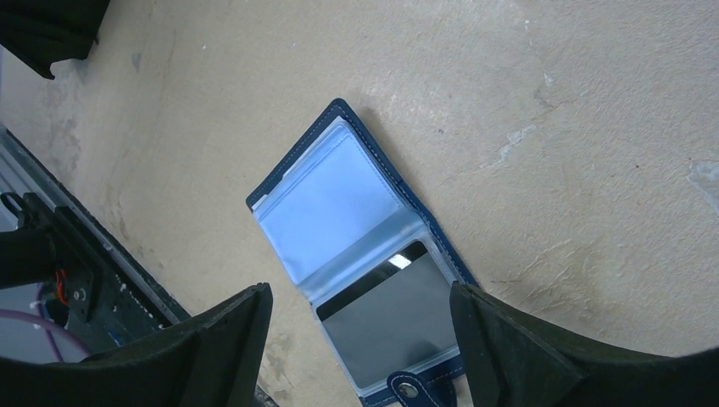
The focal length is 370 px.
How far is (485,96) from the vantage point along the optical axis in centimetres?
17.6

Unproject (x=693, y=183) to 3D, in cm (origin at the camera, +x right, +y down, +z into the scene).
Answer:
(12.5, -1.0, 13.9)

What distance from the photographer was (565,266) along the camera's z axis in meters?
0.164

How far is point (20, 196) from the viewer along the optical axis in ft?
1.624

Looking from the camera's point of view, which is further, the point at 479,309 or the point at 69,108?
the point at 69,108

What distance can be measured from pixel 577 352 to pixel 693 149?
11.8cm

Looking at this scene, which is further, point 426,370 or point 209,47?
point 209,47

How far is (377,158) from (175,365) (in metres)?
0.142

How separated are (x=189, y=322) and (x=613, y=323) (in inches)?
6.50

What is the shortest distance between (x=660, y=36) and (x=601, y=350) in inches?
5.28

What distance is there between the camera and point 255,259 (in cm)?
26.9

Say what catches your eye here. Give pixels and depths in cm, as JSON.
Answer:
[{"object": "card holder", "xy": [340, 203], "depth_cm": 20.6}, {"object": "grey credit card", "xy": [393, 331], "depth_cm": 20.1}]

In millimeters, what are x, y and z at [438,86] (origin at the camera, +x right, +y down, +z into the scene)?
(37, -63, 187)

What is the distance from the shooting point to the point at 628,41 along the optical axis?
0.145 m

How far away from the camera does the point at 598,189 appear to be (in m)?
0.155

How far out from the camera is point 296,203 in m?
0.221

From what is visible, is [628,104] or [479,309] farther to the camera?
[628,104]

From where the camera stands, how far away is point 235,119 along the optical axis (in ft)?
0.879
